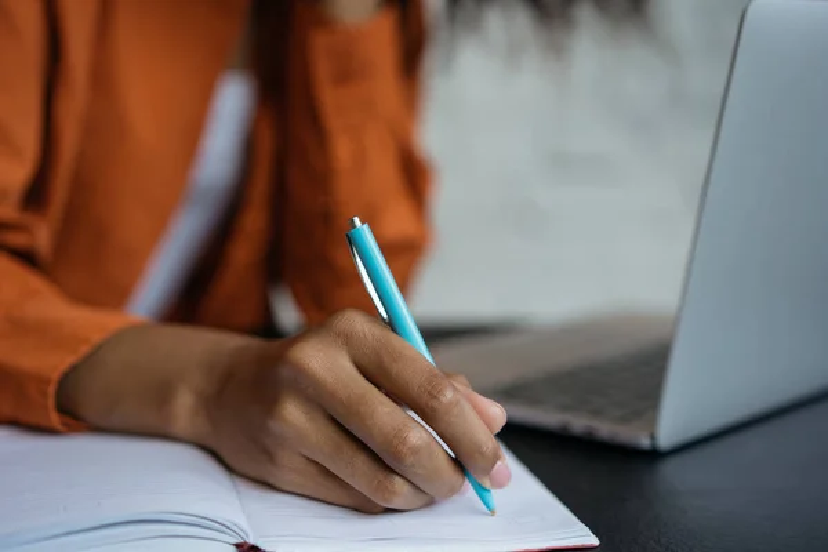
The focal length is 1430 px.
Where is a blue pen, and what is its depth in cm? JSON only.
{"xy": [396, 319], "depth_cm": 58.9}
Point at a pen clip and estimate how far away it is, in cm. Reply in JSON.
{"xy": [367, 283], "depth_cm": 58.5}
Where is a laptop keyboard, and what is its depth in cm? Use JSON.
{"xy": [599, 388], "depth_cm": 76.0}
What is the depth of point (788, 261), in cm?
66.9
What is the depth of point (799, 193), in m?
0.654
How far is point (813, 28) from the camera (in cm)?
62.5
